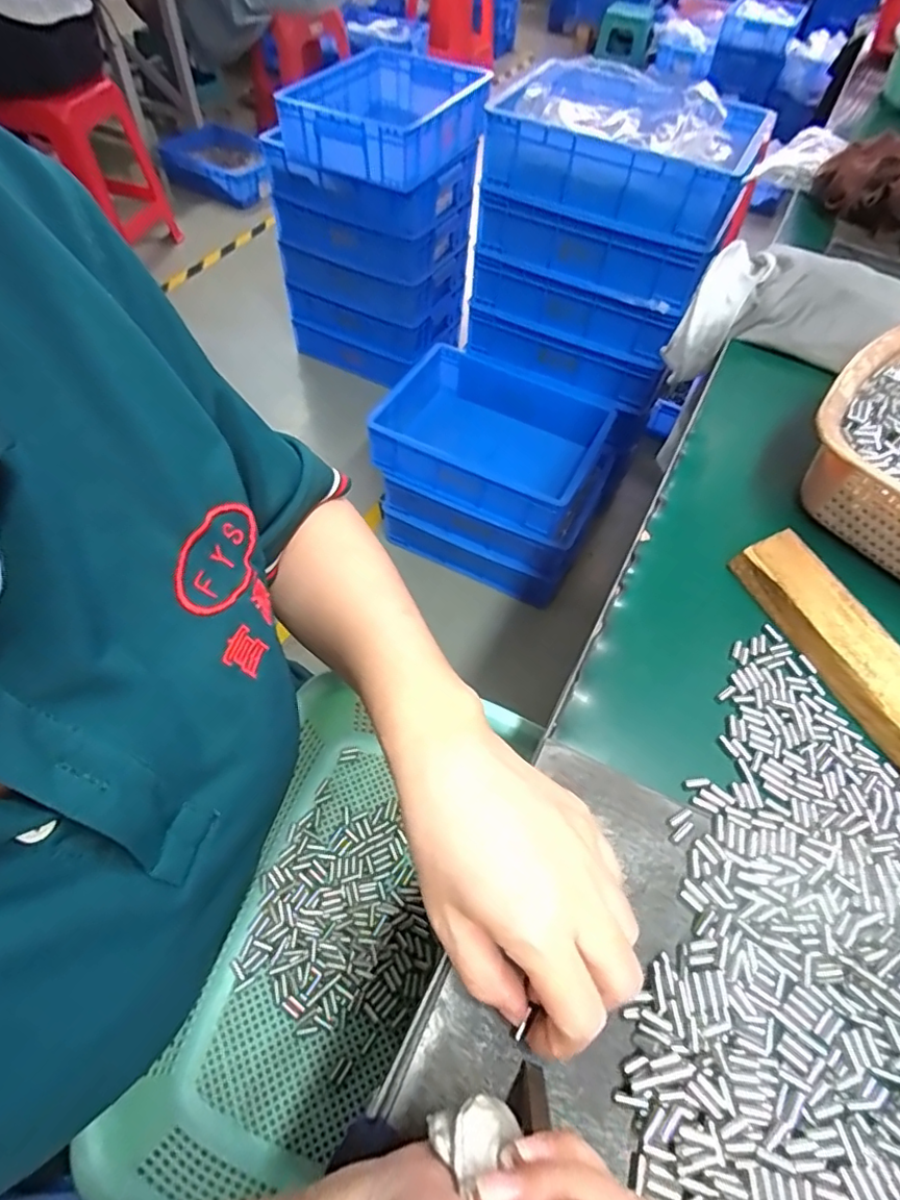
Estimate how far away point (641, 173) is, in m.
0.926
